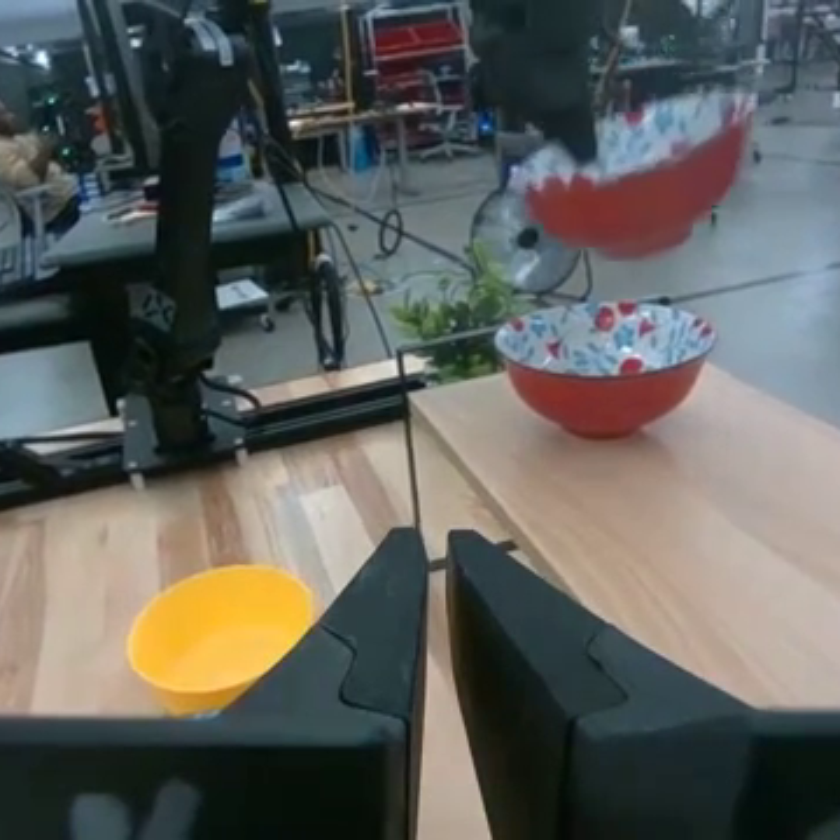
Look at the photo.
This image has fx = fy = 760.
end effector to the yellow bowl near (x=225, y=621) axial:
0.340 m
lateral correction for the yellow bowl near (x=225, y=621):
left
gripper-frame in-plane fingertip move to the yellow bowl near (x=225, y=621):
left 0.104 m, down 0.251 m
